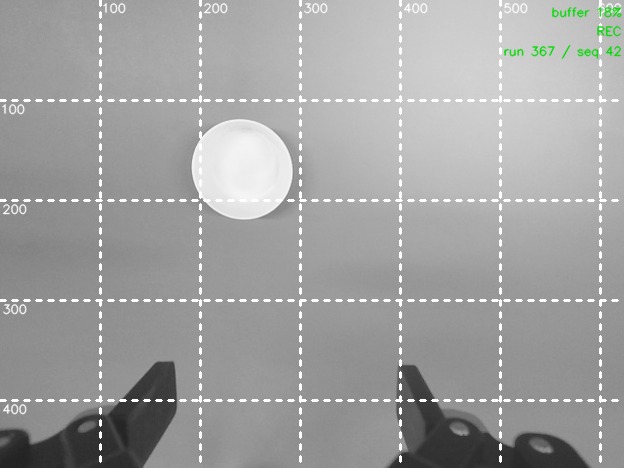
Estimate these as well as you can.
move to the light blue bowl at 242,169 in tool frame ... Left by 80mm, up by 107mm, forward by 343mm
